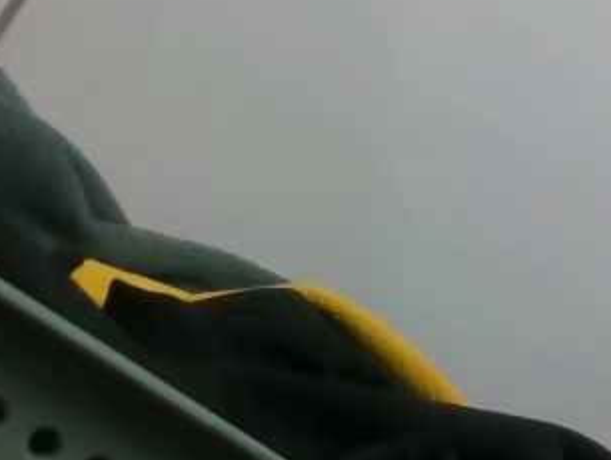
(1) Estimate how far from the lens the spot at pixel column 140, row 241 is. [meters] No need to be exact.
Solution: Approximately 0.41 meters.
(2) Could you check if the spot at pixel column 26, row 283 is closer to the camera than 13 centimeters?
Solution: no
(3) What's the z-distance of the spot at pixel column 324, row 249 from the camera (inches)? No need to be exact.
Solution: It's 20 inches away.
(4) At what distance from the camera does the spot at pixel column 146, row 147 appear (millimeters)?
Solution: Close to 450 millimeters.
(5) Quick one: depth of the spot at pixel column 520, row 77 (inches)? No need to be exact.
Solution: I'd estimate 21 inches.
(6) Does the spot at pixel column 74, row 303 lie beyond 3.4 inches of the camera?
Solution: yes
